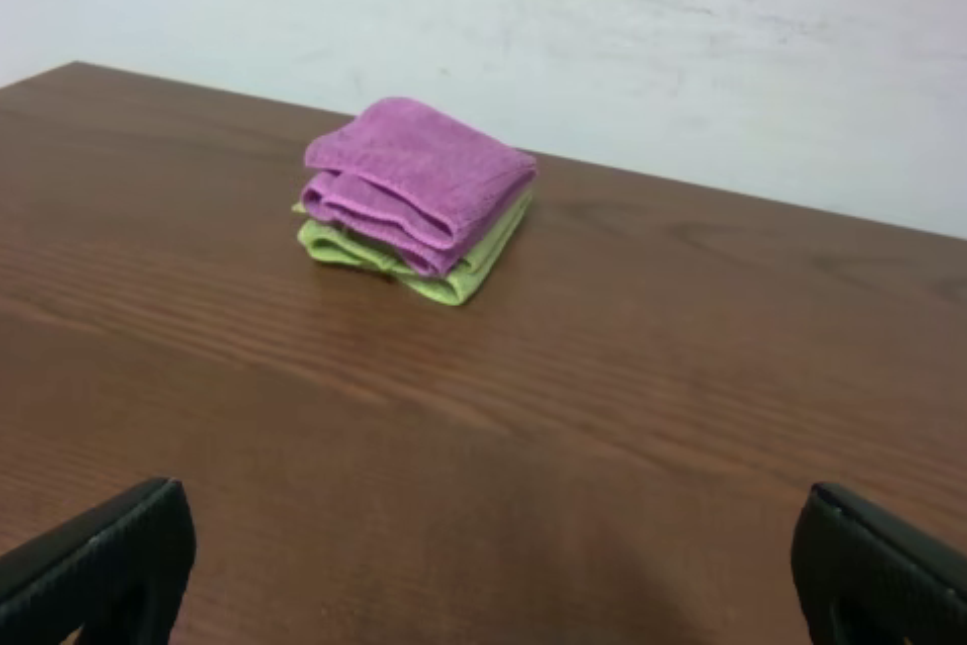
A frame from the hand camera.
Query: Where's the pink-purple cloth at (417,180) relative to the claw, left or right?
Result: left
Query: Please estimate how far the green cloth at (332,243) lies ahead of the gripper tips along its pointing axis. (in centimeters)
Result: 31.0
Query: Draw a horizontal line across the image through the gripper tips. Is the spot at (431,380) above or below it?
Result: above
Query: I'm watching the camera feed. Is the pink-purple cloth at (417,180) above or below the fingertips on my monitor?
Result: above
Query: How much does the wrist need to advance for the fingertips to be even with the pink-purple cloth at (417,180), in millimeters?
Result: 302
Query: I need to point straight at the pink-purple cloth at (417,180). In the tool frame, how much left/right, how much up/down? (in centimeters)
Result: left by 4.2, down by 4.5
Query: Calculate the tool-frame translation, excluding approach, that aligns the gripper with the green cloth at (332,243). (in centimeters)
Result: left by 9.8, down by 8.8
